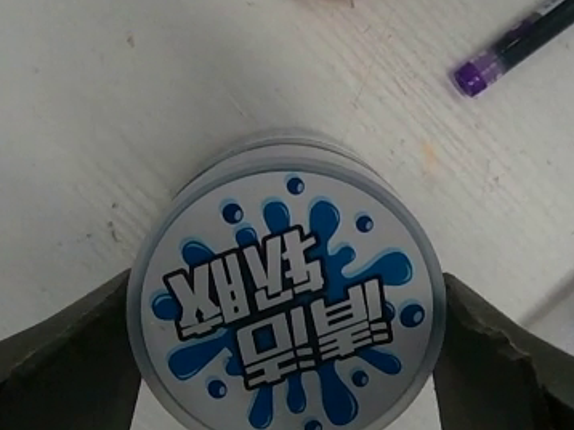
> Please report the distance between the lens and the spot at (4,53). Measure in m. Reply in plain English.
Relative to the camera, the spot at (4,53) sits at a depth of 0.183 m.
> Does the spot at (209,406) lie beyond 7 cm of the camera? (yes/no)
Yes.
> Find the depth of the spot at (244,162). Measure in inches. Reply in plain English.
From the viewpoint of this photo, the spot at (244,162) is 4.8 in away.
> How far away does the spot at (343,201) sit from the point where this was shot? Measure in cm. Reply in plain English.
From the viewpoint of this photo, the spot at (343,201) is 12.0 cm away.
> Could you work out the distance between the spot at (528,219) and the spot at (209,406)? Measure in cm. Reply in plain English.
The vector from the spot at (528,219) to the spot at (209,406) has a length of 11.7 cm.
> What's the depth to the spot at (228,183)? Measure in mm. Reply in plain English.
From the viewpoint of this photo, the spot at (228,183) is 120 mm away.
